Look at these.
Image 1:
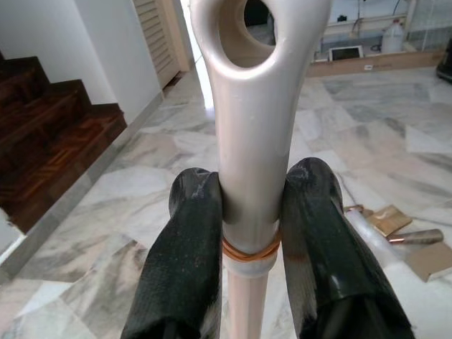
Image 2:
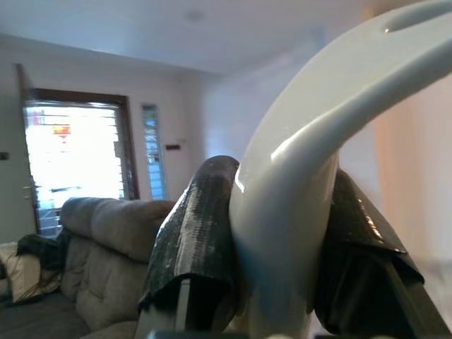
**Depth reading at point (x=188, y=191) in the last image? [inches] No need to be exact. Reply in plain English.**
Looking through the camera, point (x=188, y=191) in the last image is about 3 inches away.

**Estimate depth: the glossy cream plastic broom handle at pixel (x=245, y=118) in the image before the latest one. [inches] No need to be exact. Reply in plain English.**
The image puts the glossy cream plastic broom handle at pixel (x=245, y=118) in the image before the latest one at a depth of 3 inches.

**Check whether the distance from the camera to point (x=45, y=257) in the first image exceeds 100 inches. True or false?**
False.

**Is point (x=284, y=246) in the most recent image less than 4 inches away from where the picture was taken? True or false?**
True.

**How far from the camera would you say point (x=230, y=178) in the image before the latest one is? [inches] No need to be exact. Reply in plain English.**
Seen from the camera, point (x=230, y=178) in the image before the latest one lies at a depth of 3 inches.

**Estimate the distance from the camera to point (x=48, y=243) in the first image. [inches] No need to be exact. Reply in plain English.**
Point (x=48, y=243) in the first image appears at a camera distance of 50 inches.

